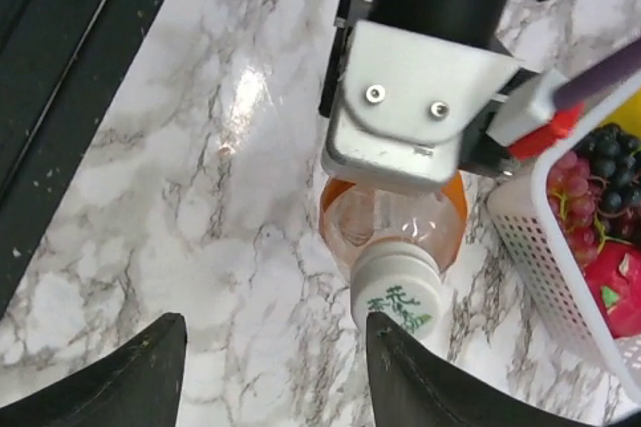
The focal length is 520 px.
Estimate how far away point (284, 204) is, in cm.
44.7
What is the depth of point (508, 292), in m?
0.545
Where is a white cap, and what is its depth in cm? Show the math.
Position in the image: (396, 281)
Endpoints: (351, 282), (443, 293)
Size in the image = √((443 - 351)² + (293 - 282)²) = 93 px
Real size ≈ 3.4 cm
Depth = focal length × real size / size in the image = 520 × 3.4 / 93 = 19.0 cm
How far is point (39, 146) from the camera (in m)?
0.375
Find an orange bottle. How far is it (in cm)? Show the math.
Position in the image: (393, 242)
Endpoints: (336, 260), (455, 255)
Size in the image = √((455 - 336)² + (260 - 255)²) = 119 px
Real size ≈ 4.8 cm
Depth = focal length × real size / size in the image = 520 × 4.8 / 119 = 21.0 cm
